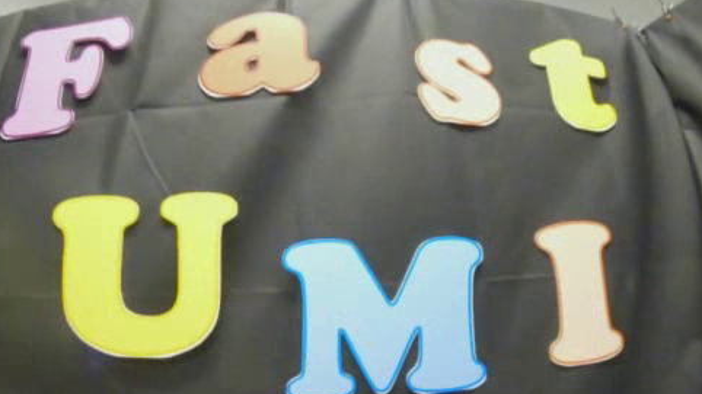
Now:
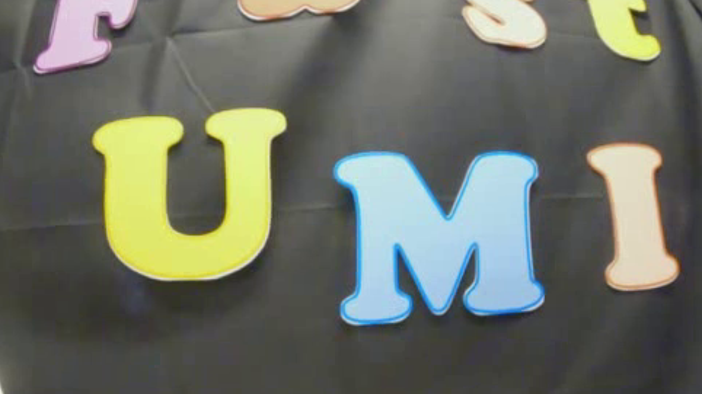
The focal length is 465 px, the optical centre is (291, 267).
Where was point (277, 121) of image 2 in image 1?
[229, 206]
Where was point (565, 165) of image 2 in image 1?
[512, 246]
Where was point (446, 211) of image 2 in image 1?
[390, 297]
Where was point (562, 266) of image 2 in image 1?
[505, 346]
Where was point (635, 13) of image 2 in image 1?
[594, 81]
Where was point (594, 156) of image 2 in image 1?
[542, 236]
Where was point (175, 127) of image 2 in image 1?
[131, 207]
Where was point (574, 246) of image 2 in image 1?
[518, 326]
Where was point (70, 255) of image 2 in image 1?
[30, 325]
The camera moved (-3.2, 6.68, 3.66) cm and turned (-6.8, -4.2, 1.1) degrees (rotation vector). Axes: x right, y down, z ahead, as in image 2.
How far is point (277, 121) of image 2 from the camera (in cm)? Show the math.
Same point in image 1: (229, 206)
Lens distortion: too large to triangulate
Depth ≈ 81.4 cm
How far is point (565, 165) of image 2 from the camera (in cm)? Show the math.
Same point in image 1: (512, 246)
Lens distortion: too large to triangulate
Depth ≈ 76.2 cm
